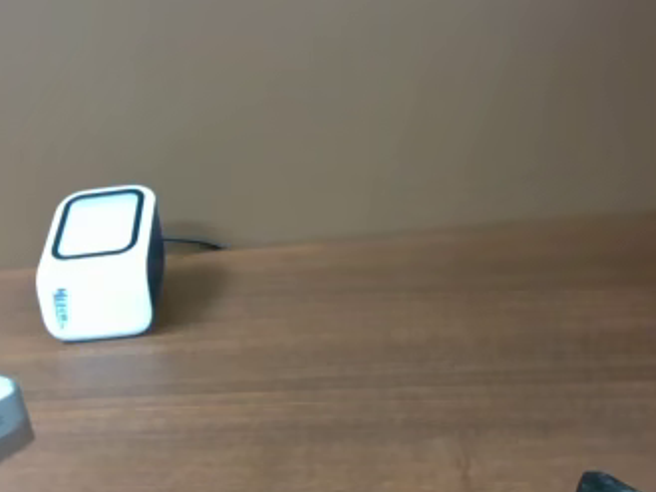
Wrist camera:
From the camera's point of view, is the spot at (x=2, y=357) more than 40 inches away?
Nope
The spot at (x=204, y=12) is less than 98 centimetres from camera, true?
Yep
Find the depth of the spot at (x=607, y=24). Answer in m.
Around 0.565 metres
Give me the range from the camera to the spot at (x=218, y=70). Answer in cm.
Around 57.1 centimetres
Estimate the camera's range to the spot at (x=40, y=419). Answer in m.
Around 0.411 metres
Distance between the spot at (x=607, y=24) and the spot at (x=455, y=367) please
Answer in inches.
Around 12.9 inches
